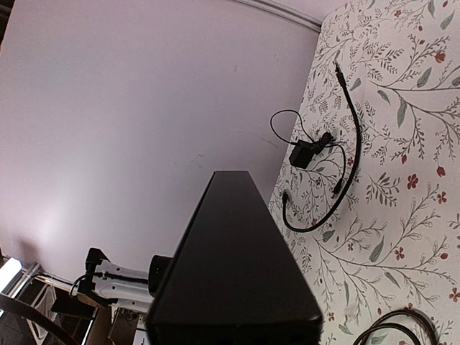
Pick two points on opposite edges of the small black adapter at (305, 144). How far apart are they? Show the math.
True size ≈ 3.8 cm
Edges: (301, 140), (315, 154)
Apparent size = sqrt((315 - 301)^2 + (154 - 140)^2) = 20 px
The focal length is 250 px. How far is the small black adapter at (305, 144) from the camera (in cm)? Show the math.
Depth = focal length * true size / apparent size = 250 * 3.8 / 20 = 47.5 cm
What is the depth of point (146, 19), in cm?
52.3
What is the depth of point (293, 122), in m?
0.651
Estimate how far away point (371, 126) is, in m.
0.307
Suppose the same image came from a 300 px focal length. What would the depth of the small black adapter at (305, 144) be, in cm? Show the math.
Depth = focal length * true size / apparent size = 300 * 3.8 / 20 = 57.0 cm
